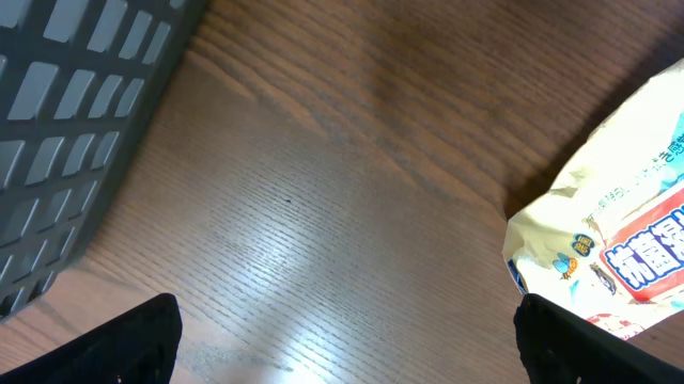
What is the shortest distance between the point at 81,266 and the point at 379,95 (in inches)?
10.86

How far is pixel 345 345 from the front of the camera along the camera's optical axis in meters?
0.278

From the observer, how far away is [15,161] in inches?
5.78

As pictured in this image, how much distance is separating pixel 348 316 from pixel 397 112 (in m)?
0.161

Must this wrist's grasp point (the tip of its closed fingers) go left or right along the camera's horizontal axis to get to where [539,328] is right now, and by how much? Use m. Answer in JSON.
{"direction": "right", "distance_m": 0.049}

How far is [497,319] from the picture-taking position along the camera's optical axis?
267 mm

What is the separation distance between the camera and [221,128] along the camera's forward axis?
257 millimetres

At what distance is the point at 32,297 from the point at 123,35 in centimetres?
19.1

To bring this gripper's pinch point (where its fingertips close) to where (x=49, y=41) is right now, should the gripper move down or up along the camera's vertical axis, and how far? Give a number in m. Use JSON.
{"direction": "up", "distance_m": 0.091}

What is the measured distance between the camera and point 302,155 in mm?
256

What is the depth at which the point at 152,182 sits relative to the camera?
0.876 ft

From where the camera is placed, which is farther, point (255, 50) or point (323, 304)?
point (323, 304)

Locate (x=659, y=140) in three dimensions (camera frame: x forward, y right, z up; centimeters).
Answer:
(20.3, 18.6, 3.1)

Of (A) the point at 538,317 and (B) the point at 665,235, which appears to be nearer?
(A) the point at 538,317

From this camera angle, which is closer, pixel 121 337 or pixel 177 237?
pixel 121 337

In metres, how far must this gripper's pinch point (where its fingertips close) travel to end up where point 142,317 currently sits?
0.048

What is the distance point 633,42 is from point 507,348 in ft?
0.777

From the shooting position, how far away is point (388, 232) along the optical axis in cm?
26.2

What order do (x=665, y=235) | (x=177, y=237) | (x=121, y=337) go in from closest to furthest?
(x=121, y=337) < (x=665, y=235) < (x=177, y=237)

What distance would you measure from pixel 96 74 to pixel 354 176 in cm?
16.2

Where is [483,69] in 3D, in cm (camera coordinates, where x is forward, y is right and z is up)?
(23.9, 9.6, 8.6)

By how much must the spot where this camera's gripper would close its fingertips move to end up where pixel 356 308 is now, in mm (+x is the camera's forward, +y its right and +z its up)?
(178, 10, -58)

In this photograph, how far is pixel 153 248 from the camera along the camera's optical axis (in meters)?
0.276

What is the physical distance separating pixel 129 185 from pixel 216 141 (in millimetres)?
79

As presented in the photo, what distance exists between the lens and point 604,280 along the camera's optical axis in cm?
22.5

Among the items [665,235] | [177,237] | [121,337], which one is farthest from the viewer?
[177,237]

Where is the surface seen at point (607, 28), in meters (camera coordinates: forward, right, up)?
(0.231, 0.177, 0.111)
